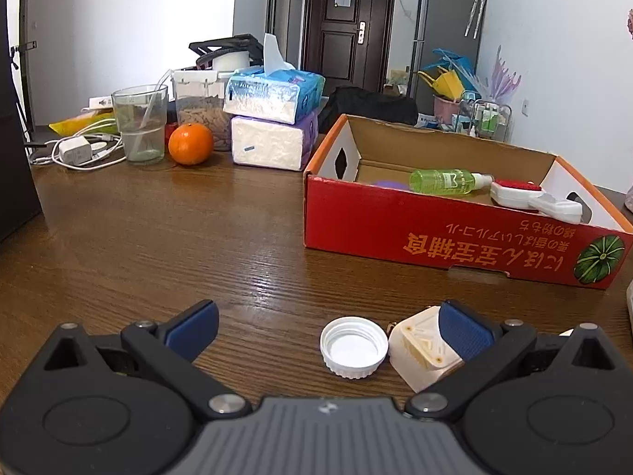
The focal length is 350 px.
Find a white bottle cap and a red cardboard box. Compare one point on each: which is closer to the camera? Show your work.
White bottle cap: at (353, 346), depth ≈ 20.1 cm
Red cardboard box: at (424, 228), depth ≈ 27.0 cm
Comparison: 20.1 < 27.0
Answer: white bottle cap
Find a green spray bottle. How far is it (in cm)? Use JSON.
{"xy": [447, 181], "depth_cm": 40.2}
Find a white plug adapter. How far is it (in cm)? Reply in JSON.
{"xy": [422, 349], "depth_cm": 17.6}
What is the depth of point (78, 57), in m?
2.490
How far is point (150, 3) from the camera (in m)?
2.203
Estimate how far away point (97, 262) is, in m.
0.255
